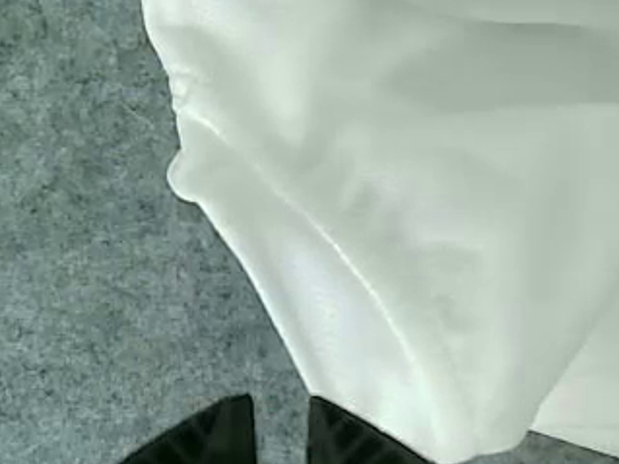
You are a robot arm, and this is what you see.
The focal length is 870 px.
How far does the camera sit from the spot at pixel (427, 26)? 7.6 inches
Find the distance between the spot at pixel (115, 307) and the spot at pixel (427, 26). 4.1 inches
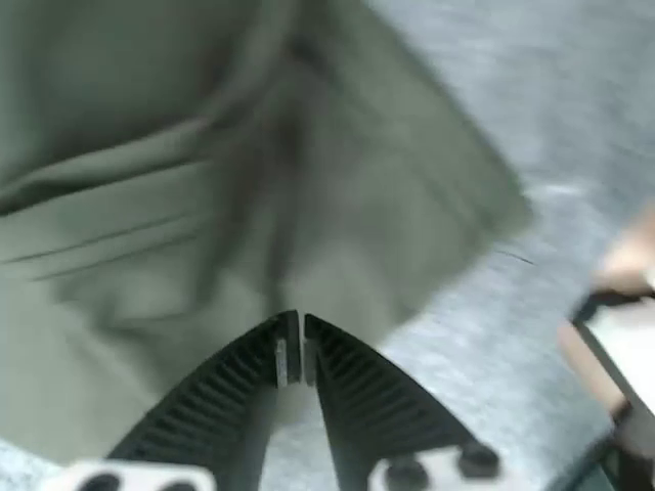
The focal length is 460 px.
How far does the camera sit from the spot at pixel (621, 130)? 5.6 inches
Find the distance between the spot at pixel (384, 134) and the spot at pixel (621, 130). 2.8 inches
